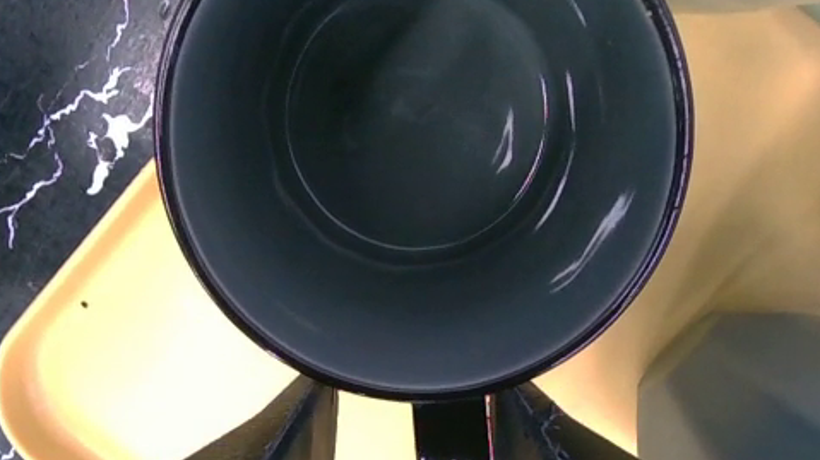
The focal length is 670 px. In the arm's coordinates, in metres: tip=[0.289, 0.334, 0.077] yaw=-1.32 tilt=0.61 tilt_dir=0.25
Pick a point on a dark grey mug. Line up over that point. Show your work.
Dark grey mug: pixel (421, 123)
Spot straight below the gripper: (411, 376)
Offset right in the picture ≈ 0.003 m
Offset up in the picture ≈ 0.055 m
Picture right, in the arm's axes = (cos(yaw), sin(yaw)) = (cos(-1.32), sin(-1.32)) = (0.248, -0.969)
Picture up, in the arm's axes = (-sin(yaw), cos(yaw)) = (0.969, 0.248)
Move = offset right × picture right + offset up × picture up = 0.003 × (0.248, -0.969) + 0.055 × (0.969, 0.248) = (0.054, 0.011) m
New position = tip + move = (0.289, 0.334) + (0.054, 0.011) = (0.343, 0.345) m
Length of the move = √(0.054² + 0.011²) = 0.055 m
Already lined up (within 0.02 m)? 0.055 ≥ 0.02, so no
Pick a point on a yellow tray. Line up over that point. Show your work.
Yellow tray: pixel (117, 375)
Spot straight below the gripper: (411, 376)
Offset right in the picture ≈ -0.097 m
Offset up in the picture ≈ -0.025 m
Picture right, in the arm's axes = (cos(yaw), sin(yaw)) = (cos(-1.32), sin(-1.32)) = (0.248, -0.969)
Picture up, in the arm's axes = (-sin(yaw), cos(yaw)) = (0.969, 0.248)
Move = offset right × picture right + offset up × picture up = -0.097 × (0.248, -0.969) + (-0.025) × (0.969, 0.248) = (-0.048, 0.088) m
New position = tip + move = (0.289, 0.334) + (-0.048, 0.088) = (0.241, 0.422) m
Length of the move = √((-0.048)² + 0.088²) = 0.100 m
Already lined up (within 0.02 m)? 0.100 ≥ 0.02, so no
